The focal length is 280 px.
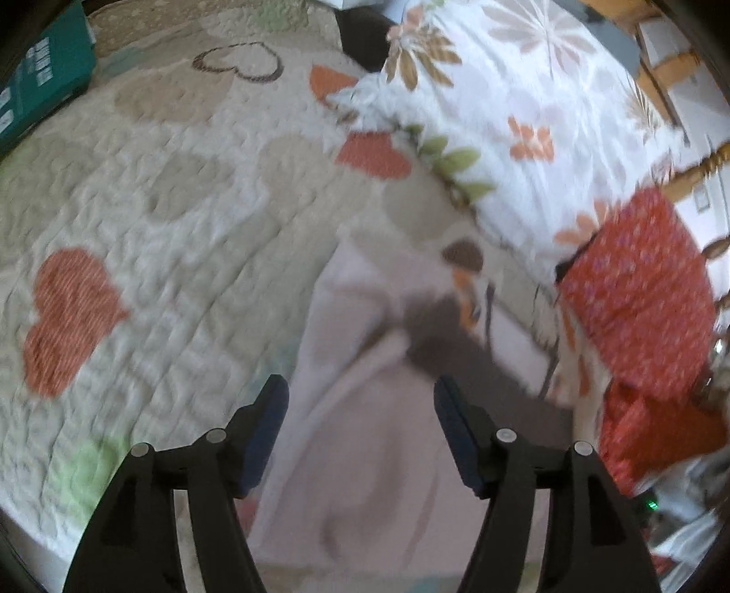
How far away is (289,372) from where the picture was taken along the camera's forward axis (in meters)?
0.169

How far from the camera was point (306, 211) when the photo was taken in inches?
8.22

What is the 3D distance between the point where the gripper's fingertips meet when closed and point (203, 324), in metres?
0.097

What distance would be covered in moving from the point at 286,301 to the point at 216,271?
2.01 inches

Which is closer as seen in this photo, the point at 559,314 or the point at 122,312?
the point at 122,312

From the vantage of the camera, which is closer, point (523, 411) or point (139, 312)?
point (139, 312)

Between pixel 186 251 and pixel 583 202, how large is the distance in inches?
17.39

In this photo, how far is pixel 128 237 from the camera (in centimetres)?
12.7

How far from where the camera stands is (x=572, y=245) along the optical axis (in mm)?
329

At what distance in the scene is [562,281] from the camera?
1.547ft

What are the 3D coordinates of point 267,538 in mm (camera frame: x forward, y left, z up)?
(117, 56, -137)

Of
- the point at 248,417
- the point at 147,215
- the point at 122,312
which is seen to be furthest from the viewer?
the point at 147,215

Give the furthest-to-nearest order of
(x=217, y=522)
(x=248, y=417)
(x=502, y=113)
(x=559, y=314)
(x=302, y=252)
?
(x=559, y=314) > (x=502, y=113) > (x=302, y=252) > (x=248, y=417) > (x=217, y=522)

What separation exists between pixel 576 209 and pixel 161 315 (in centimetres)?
45.4

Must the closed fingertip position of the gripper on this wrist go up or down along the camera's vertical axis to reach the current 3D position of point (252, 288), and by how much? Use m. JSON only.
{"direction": "up", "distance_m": 0.046}

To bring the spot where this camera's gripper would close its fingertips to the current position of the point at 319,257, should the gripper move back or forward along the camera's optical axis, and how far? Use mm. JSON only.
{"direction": "forward", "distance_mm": 76}

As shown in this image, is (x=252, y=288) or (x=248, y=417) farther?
(x=252, y=288)

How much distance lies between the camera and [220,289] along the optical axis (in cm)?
15.7

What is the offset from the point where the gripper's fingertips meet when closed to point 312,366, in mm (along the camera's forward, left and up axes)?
(42, 31, -4)

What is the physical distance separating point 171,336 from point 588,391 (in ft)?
2.194

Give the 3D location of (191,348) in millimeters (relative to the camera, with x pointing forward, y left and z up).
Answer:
(139, 97, -24)

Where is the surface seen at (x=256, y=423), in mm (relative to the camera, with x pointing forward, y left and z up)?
(78, 33, -36)

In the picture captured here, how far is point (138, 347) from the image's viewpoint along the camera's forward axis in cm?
11.9

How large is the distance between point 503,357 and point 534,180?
22.2 centimetres

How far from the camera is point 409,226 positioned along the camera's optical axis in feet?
0.873

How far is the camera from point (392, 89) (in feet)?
0.847

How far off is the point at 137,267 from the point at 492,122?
37.1cm
